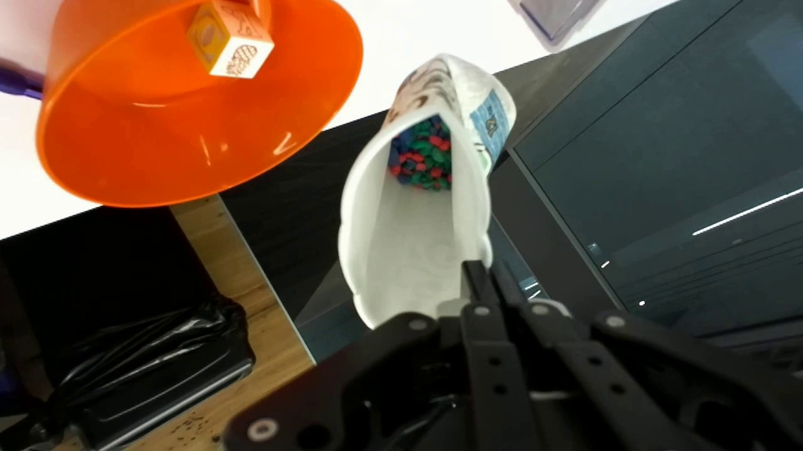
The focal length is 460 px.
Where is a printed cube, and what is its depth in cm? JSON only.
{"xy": [242, 56], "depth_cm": 27.4}
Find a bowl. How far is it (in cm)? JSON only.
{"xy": [169, 163], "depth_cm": 30.8}
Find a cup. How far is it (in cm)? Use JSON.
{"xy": [408, 245], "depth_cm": 20.2}
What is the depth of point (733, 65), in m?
2.440
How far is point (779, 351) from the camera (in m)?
2.748
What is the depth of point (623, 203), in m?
3.431
